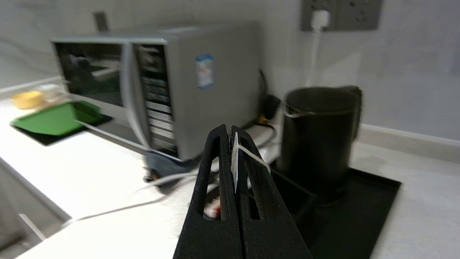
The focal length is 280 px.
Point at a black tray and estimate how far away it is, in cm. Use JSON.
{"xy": [340, 227], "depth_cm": 43.6}
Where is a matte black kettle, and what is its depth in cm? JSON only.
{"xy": [323, 108], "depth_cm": 41.6}
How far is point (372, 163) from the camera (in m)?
0.59
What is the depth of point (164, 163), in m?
0.60
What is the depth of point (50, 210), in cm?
60.1
